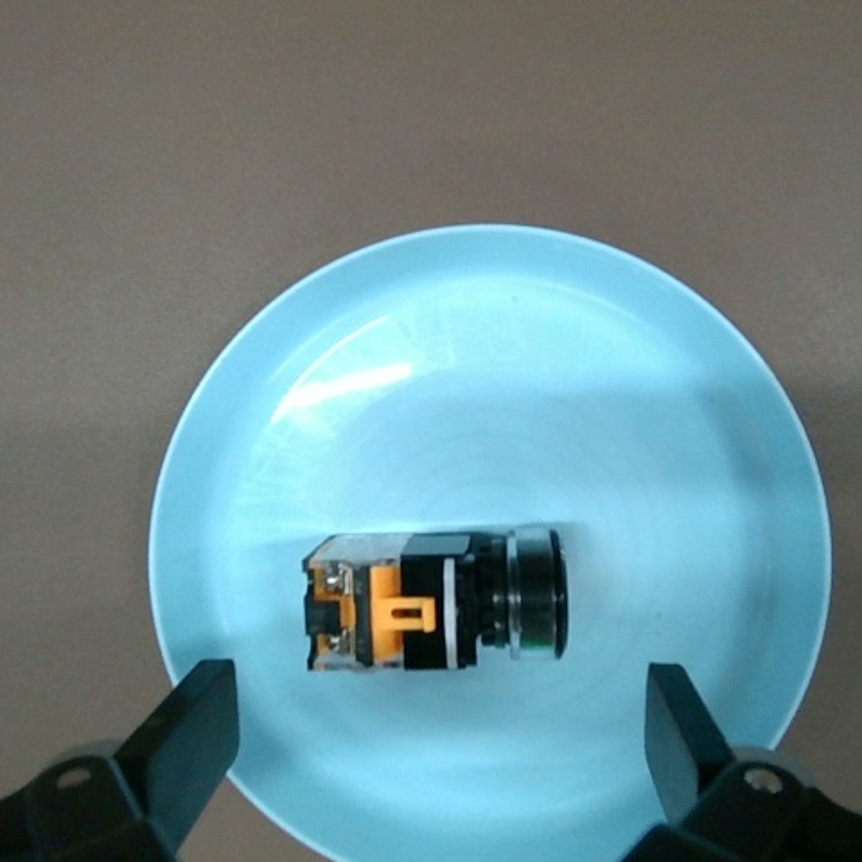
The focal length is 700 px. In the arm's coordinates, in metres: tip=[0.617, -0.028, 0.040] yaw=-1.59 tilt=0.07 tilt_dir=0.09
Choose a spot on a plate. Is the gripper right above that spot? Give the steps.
Plate: pixel (498, 397)
Spot straight below the gripper: (452, 642)
Error right in the picture ≈ 0.015 m
Error up in the picture ≈ 0.073 m
Picture right, in the arm's axes = (cos(yaw), sin(yaw)) = (cos(-1.59), sin(-1.59)) = (-0.019, -1.000)
Picture up, in the arm's axes = (-sin(yaw), cos(yaw)) = (1.000, -0.019)
Move = error right · picture right + error up · picture up = 0.015 · (-0.019, -1.000) + 0.073 · (1.000, -0.019) = (0.073, -0.016) m
Target = tip + move = (0.617, -0.028) + (0.073, -0.016) = (0.690, -0.044) m
Length of the move = √(0.073² + (-0.016)²) = 0.075 m
Lined up (within 0.02 m)? 0.075 ≥ 0.02, so no
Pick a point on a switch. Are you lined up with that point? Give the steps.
Switch: pixel (426, 607)
Spot straight below the gripper: (452, 642)
Error right in the picture ≈ -0.004 m
Error up in the picture ≈ 0.021 m
Picture right, in the arm's axes = (cos(yaw), sin(yaw)) = (cos(-1.59), sin(-1.59)) = (-0.019, -1.000)
Picture up, in the arm's axes = (-sin(yaw), cos(yaw)) = (1.000, -0.019)
Move = error right · picture right + error up · picture up = -0.004 · (-0.019, -1.000) + 0.021 · (1.000, -0.019) = (0.021, 0.004) m
Target = tip + move = (0.617, -0.028) + (0.021, 0.004) = (0.638, -0.024) m
Length of the move = √(0.021² + 0.004²) = 0.021 m
Lined up (within 0.02 m)? 0.021 ≥ 0.02, so no
